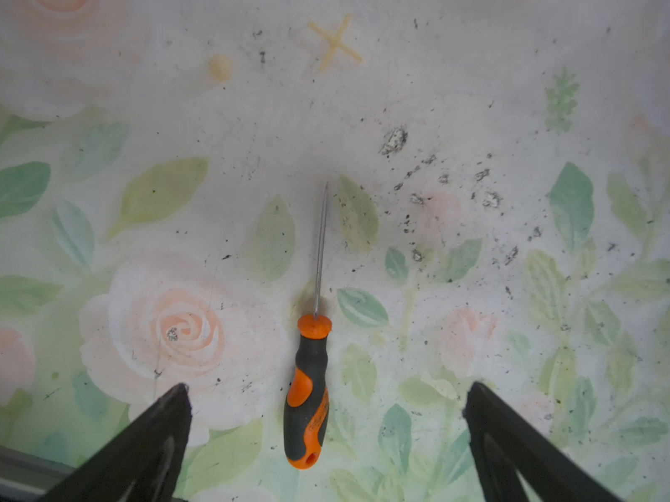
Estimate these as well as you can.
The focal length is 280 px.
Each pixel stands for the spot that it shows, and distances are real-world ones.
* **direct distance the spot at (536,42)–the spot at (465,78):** 48 mm
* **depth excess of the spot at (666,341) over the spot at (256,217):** 42 mm
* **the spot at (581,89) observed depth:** 171 mm
